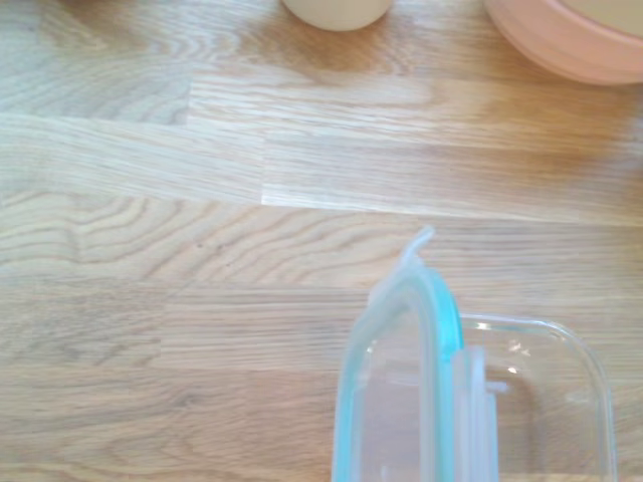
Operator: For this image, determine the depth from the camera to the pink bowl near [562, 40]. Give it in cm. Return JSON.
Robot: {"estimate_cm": 36}
